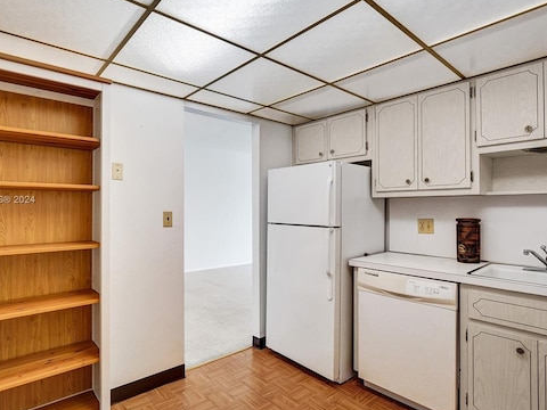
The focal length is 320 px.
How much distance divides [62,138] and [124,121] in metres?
0.61

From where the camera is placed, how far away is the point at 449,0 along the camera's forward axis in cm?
138

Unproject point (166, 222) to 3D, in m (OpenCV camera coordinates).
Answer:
(-0.82, 0.13, 2.42)

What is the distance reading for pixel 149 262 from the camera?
234cm

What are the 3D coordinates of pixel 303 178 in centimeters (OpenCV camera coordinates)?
(24, -22, 267)

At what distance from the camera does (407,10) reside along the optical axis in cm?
144

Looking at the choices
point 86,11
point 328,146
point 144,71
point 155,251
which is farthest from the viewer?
point 328,146

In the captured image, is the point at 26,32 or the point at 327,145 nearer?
the point at 26,32

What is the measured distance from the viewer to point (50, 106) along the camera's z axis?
1818 mm

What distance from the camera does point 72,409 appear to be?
70.3 inches

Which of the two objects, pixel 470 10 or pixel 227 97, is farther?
pixel 227 97

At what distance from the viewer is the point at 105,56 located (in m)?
1.81

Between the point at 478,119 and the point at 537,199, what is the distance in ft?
2.18

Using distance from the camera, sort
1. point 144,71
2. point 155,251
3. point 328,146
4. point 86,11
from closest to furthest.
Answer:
point 86,11, point 144,71, point 155,251, point 328,146

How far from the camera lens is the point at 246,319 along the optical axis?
3.87m

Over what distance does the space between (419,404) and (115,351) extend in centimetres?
206

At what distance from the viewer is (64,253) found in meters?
1.86

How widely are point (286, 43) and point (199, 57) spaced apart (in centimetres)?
51

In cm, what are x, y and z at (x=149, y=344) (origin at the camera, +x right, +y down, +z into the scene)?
(-92, 103, 235)

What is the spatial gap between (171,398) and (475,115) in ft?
9.30

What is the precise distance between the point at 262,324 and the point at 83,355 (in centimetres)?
166

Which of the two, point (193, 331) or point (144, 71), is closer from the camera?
point (144, 71)

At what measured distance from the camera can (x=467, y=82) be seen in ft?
7.36
